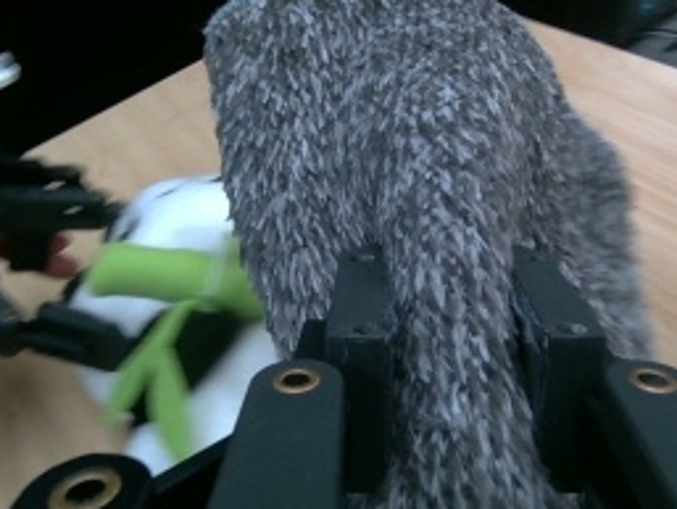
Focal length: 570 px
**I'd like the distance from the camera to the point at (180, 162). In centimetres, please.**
Around 45.1 cm.

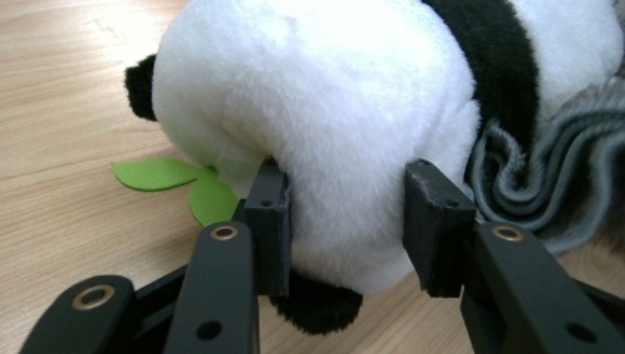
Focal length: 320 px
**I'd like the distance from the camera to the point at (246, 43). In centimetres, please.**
Around 10.5 cm.

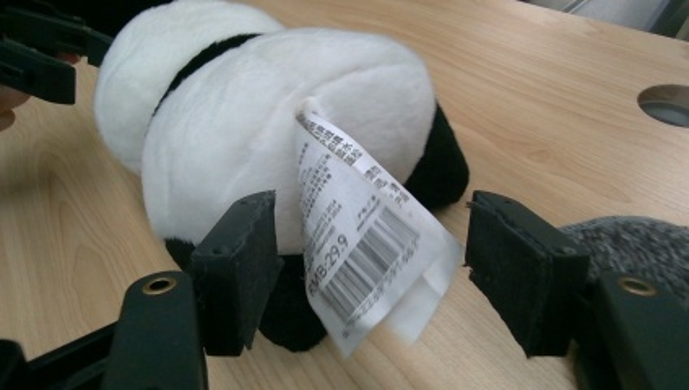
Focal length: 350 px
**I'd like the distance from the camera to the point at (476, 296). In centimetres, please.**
Around 19.1 cm.

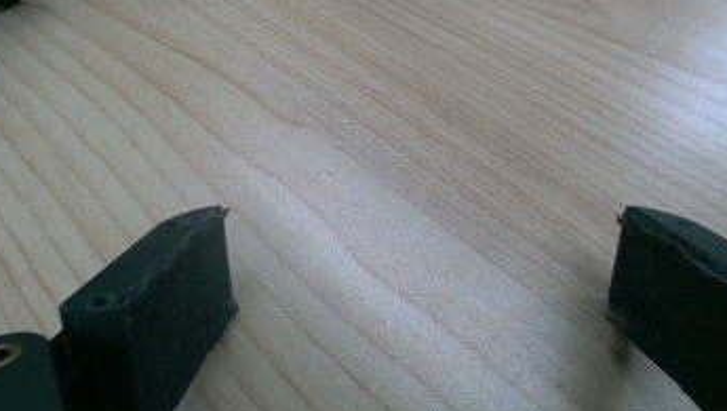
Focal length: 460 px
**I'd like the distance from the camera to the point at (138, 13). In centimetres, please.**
Around 14.6 cm.

